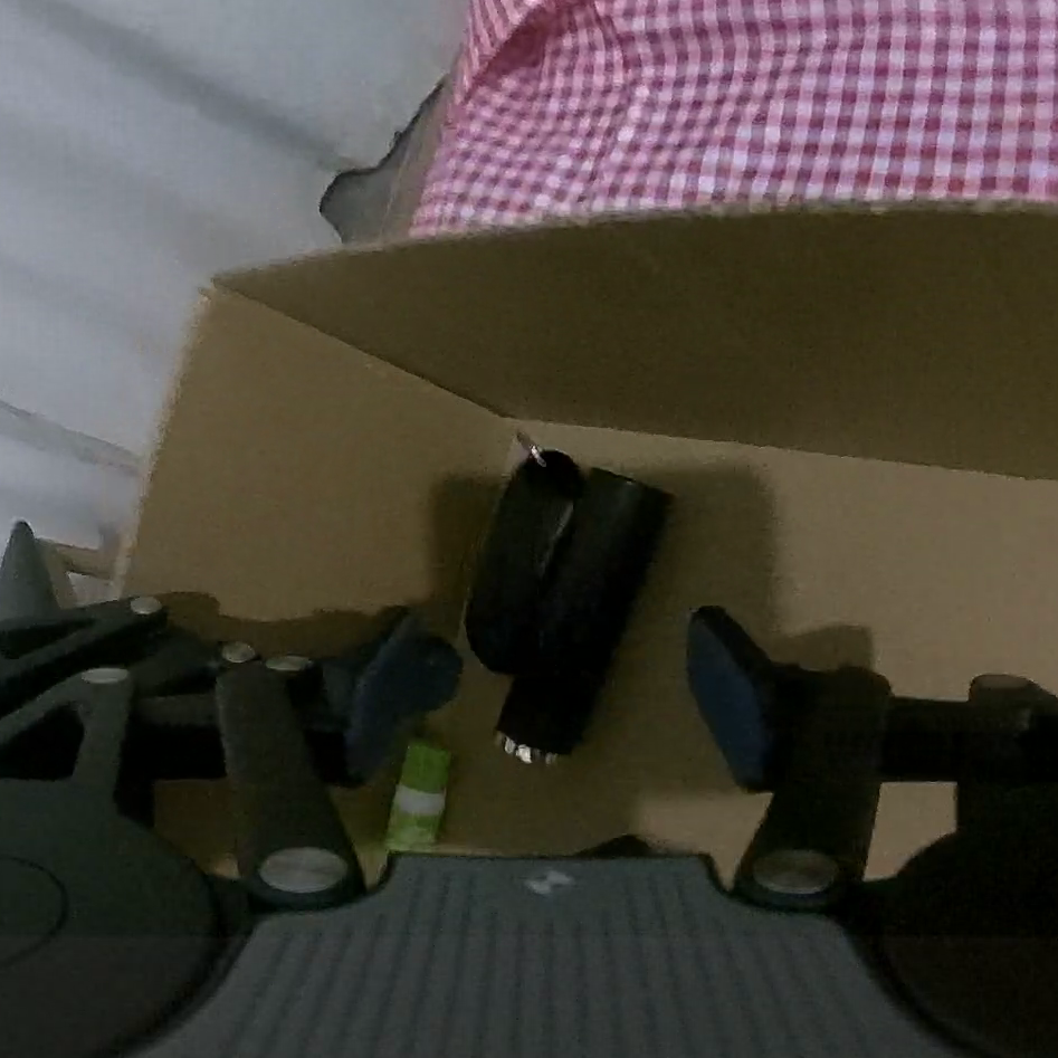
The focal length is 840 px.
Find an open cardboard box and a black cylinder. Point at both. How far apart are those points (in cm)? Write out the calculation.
Open cardboard box: at (874, 598), depth ≈ 18.6 cm
Black cylinder: at (578, 620), depth ≈ 21.4 cm
Difference across the image ≈ 7.0 cm
Depth difference = 21.4 - 18.6 = 2.8 cm
Distance = sqrt(difference across the image^2 + depth difference^2) = sqrt(7.0^2 + 2.8^2) = 7.5 cm
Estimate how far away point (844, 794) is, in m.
0.07
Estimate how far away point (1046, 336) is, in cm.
10.9
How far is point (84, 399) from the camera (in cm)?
91.9
